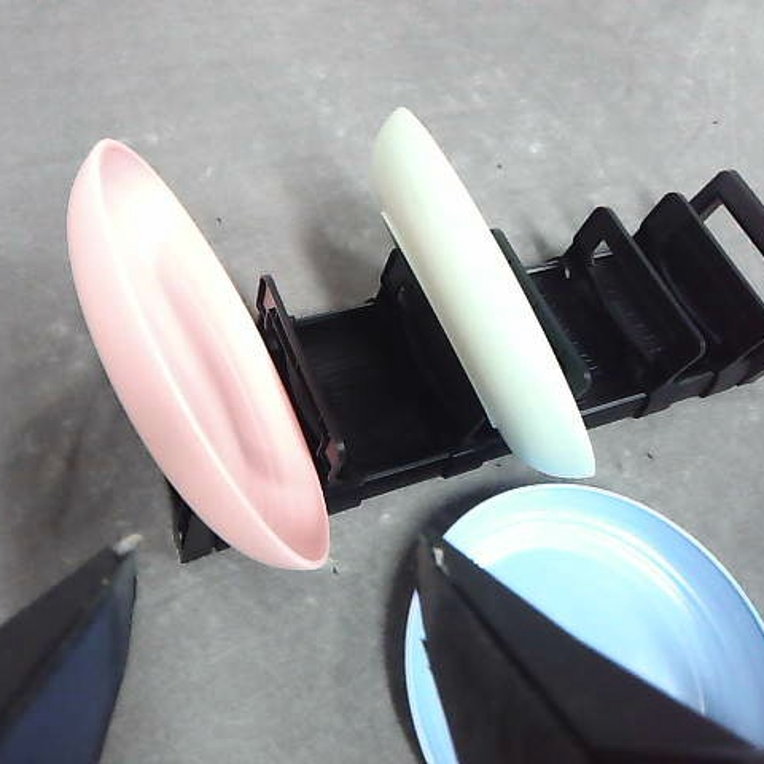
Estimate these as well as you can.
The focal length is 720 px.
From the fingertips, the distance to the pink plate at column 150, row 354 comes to 11.3 cm.
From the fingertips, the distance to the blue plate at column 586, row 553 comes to 33.7 cm.
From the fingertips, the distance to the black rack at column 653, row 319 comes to 38.6 cm.
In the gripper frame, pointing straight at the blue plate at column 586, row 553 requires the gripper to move down.
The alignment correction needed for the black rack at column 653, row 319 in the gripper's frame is 22.2 cm right and 4.5 cm down.
